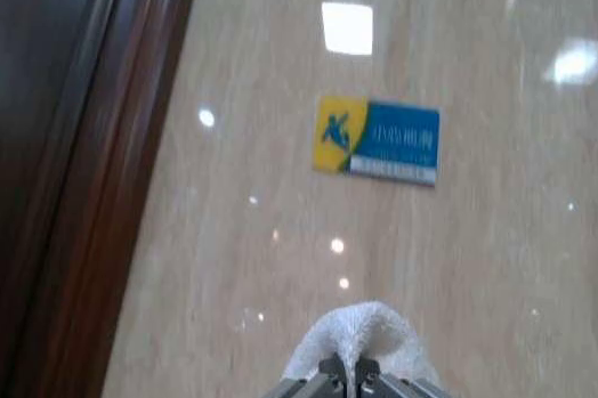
Input: What's the distance from my viewpoint to the small yellow-and-blue sticker?
a. 15 centimeters
b. 35 centimeters
c. 10 centimeters
d. 23 centimeters
Output: b
Input: What would the small yellow-and-blue sticker measure tip to tip?
a. 5 centimeters
b. 24 centimeters
c. 11 centimeters
Output: c
